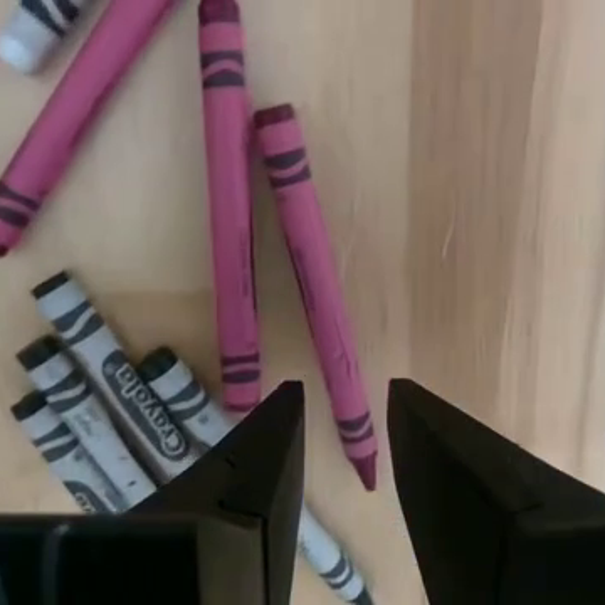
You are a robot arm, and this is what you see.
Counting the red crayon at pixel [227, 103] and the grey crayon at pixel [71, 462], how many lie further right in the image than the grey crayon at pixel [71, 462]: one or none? one
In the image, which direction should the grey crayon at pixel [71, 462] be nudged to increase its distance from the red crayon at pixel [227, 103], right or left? left
